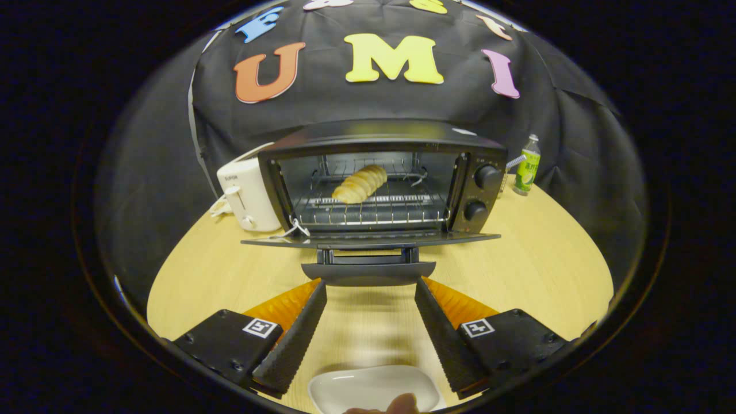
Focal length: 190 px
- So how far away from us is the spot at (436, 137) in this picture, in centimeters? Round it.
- It's 20 centimeters away.
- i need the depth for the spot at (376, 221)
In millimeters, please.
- Somewhere near 310 millimeters.
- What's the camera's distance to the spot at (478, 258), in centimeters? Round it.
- About 26 centimeters from the camera.
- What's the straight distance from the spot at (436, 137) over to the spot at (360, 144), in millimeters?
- 93 millimeters or so.
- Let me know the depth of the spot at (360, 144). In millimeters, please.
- Close to 195 millimeters.
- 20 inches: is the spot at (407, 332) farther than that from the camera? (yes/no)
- no
